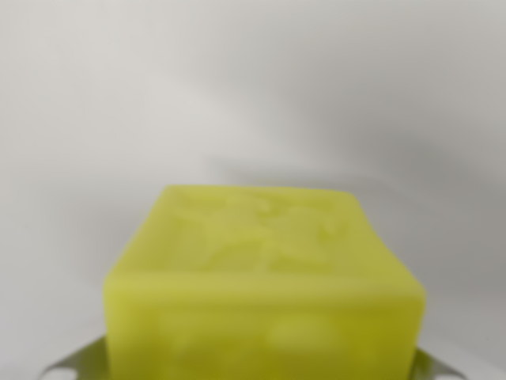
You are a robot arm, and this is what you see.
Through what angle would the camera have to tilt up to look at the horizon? 74 degrees
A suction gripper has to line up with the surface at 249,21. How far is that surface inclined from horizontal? 0 degrees
